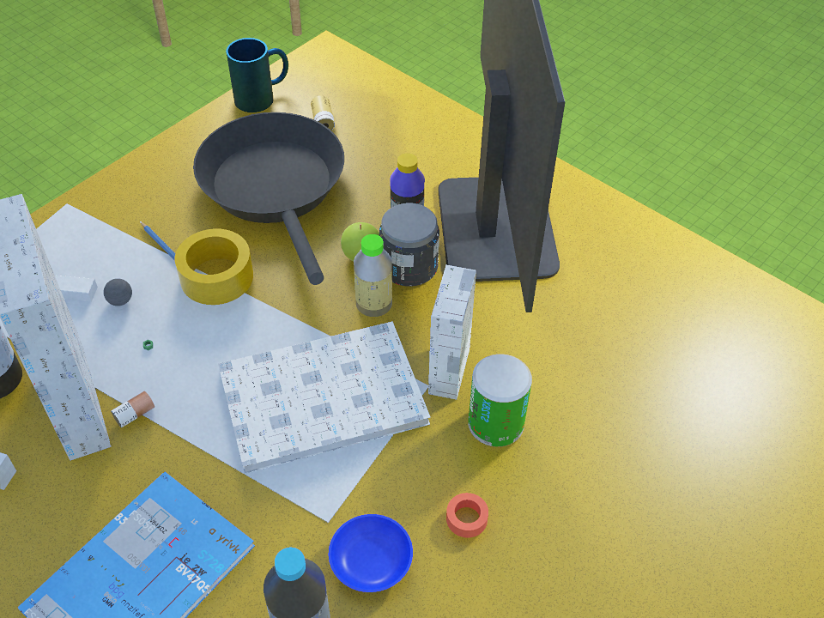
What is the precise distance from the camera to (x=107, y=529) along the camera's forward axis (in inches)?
47.10

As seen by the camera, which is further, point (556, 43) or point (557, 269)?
point (556, 43)

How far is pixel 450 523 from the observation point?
47.38 inches

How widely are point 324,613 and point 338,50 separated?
1128mm

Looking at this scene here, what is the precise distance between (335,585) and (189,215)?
66.9cm

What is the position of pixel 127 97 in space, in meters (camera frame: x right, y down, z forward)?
(-0.783, -0.582, 2.726)

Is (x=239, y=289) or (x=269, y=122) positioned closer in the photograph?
(x=239, y=289)

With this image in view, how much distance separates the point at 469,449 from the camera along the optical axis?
1.29 metres

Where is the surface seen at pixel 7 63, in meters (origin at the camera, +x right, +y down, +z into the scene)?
(-1.152, -0.697, 2.818)

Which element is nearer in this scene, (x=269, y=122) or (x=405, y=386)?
(x=405, y=386)

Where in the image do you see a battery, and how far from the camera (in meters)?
[323, 112], 1.673 meters

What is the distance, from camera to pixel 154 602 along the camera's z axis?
3.731 feet

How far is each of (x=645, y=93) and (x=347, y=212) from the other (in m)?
1.48

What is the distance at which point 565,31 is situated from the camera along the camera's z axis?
2942 mm

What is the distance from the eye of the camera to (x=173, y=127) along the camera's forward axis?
5.561 feet

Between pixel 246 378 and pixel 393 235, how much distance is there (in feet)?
0.94

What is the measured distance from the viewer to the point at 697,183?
2524 mm

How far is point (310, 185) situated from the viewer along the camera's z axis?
159.9cm
